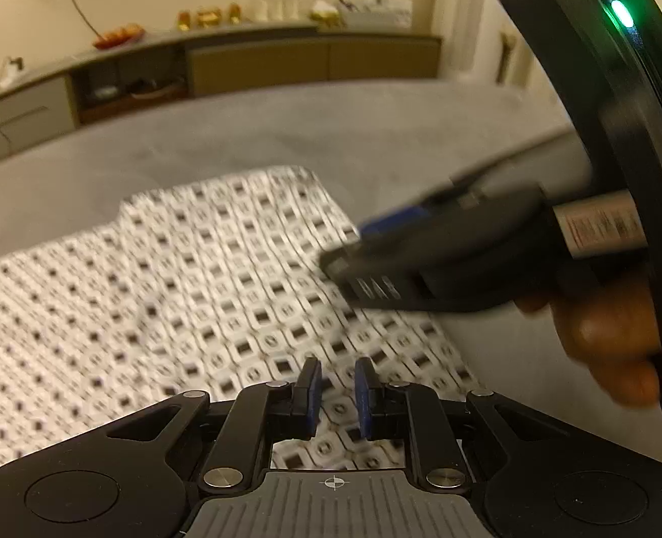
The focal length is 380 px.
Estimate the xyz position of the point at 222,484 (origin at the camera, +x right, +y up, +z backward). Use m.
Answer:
(-0.020, -0.039, -0.059)

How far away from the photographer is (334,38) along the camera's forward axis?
1.470m

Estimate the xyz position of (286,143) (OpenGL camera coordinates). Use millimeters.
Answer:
(-49, 139, -401)

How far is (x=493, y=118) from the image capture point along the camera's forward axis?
1.823 feet

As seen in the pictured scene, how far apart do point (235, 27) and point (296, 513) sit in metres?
1.774

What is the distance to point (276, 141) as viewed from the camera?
40.4 centimetres

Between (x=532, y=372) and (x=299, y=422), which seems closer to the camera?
(x=299, y=422)

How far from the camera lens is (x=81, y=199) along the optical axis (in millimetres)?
312

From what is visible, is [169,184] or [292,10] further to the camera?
[292,10]

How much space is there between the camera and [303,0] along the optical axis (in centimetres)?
155.2

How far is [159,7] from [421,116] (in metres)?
1.618

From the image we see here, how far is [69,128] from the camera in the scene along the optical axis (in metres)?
1.218

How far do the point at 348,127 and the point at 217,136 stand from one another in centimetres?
16.0

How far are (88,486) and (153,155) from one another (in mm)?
391

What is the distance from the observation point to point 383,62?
1.621 metres

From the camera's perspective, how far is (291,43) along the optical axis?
140.9cm

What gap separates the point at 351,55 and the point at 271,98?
50.29 inches

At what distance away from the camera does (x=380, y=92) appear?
0.583 meters

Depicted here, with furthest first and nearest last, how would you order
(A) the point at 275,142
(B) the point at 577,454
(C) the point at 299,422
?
1. (A) the point at 275,142
2. (C) the point at 299,422
3. (B) the point at 577,454

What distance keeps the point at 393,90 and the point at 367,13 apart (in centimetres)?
148.0

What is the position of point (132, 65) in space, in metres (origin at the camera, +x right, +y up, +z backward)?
(-0.898, 0.930, -1.359)

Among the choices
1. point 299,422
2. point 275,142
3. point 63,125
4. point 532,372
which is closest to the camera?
point 299,422

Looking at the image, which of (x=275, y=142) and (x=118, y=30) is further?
(x=118, y=30)
